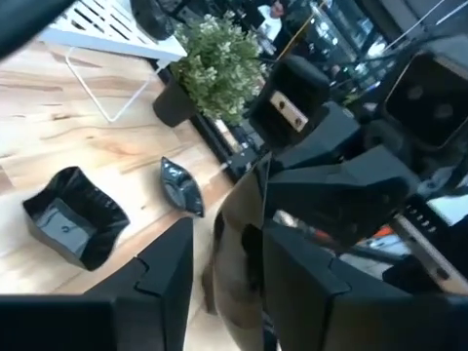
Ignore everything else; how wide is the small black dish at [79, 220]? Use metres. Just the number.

0.089

